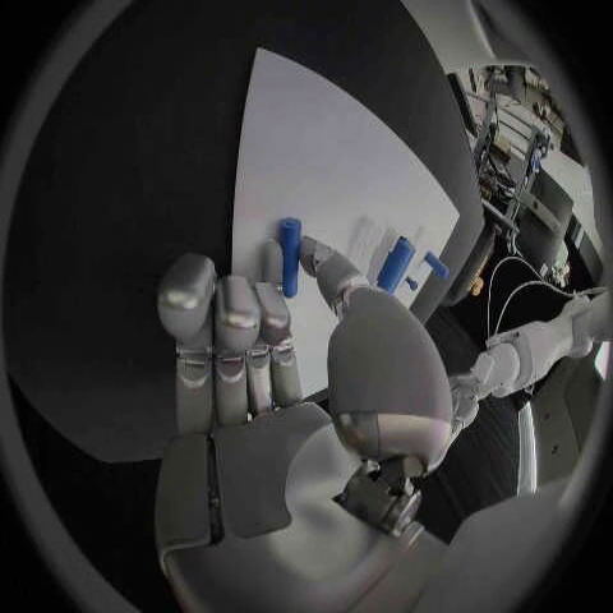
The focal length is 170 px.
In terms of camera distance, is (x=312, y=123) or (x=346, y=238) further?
(x=346, y=238)

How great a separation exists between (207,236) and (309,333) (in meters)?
0.148

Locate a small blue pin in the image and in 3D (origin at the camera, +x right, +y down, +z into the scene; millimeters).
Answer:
(291, 256), at (-6, -27, 113)

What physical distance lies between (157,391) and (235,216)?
7.23 inches

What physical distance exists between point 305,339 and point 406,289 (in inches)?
7.90

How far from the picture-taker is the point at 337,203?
0.408ft

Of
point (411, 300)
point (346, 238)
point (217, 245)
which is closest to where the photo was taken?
point (217, 245)

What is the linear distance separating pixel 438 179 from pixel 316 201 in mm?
188

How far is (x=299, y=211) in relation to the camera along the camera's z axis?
0.114m

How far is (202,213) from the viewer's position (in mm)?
89

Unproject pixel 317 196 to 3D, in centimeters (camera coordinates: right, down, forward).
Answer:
(1.1, -6.3, 11.3)

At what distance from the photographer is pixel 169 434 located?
21.0 centimetres

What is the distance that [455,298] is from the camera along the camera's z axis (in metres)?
1.011

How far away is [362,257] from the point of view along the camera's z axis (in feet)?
0.523

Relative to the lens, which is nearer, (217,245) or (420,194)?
(217,245)

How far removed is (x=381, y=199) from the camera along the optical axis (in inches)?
5.48

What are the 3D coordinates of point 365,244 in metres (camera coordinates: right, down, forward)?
(0.061, -0.046, 0.151)

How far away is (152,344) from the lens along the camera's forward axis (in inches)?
4.59
